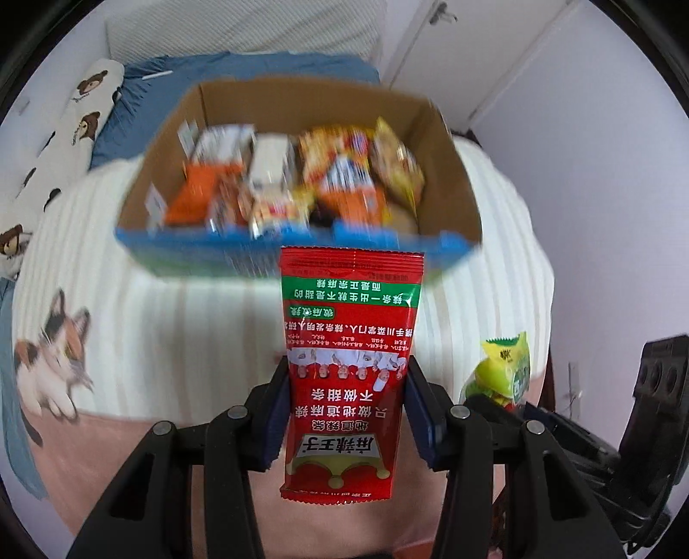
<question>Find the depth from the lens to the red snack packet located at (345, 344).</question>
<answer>9.9 cm</answer>
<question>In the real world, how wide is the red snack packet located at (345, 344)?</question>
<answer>4.7 cm</answer>
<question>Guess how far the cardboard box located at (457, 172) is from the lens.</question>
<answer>24.8 cm</answer>
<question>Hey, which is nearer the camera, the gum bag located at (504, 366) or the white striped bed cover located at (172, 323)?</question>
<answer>the gum bag</answer>
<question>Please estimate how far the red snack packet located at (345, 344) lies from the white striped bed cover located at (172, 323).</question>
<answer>23.7 cm</answer>
